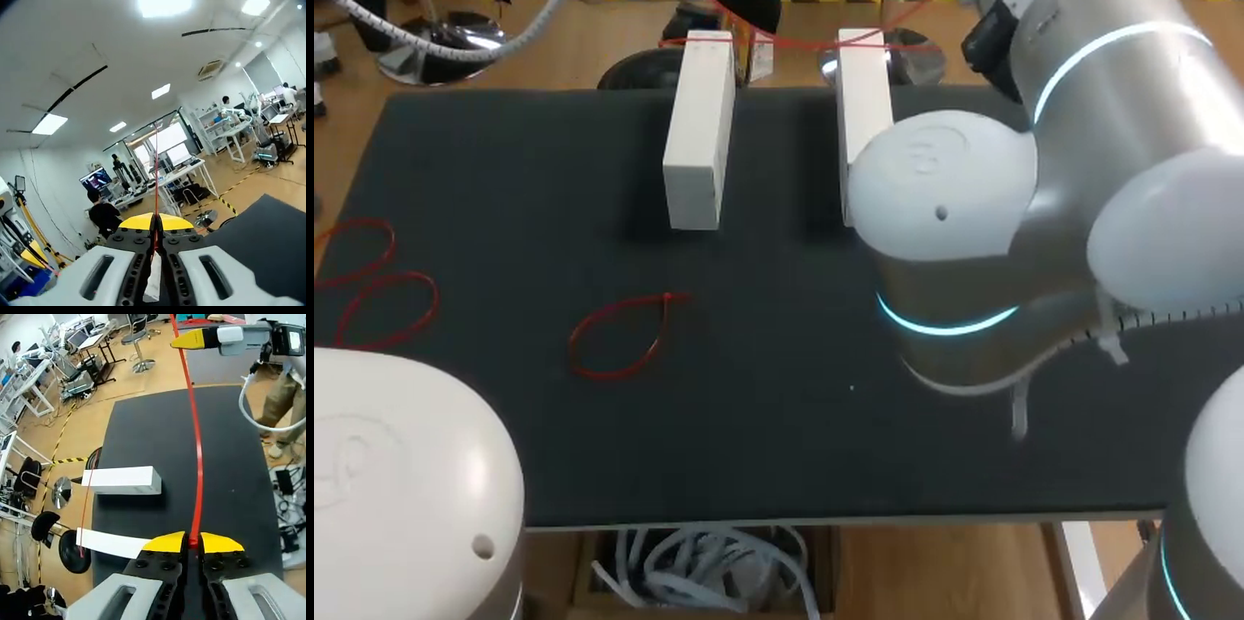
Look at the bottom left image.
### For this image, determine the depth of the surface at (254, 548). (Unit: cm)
43.4 centimetres.

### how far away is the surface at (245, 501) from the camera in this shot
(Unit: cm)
50.6 centimetres.

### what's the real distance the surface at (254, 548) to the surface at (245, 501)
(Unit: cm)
16.6 centimetres.

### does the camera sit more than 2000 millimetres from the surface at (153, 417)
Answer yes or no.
No.

